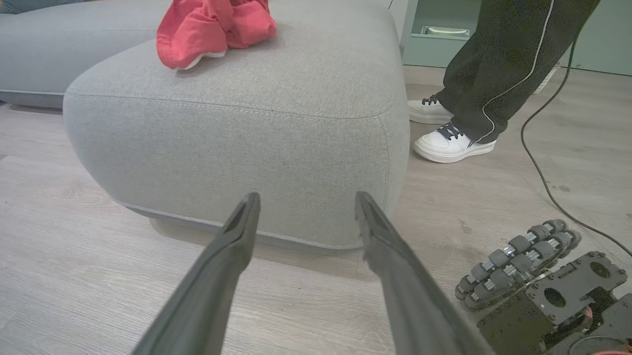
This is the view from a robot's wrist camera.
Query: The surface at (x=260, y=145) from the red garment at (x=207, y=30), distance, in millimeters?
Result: Approx. 168 millimeters.
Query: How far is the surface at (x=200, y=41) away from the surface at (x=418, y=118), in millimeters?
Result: Approx. 828 millimeters.
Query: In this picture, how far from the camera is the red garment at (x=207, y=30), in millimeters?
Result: Approx. 312 millimeters.
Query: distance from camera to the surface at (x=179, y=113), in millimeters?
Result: Approx. 312 millimeters.
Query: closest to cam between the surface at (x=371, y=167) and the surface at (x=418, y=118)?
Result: The surface at (x=371, y=167).
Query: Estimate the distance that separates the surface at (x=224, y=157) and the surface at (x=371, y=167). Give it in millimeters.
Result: Approx. 195 millimeters.
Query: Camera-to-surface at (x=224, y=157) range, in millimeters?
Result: Approx. 326 millimeters.
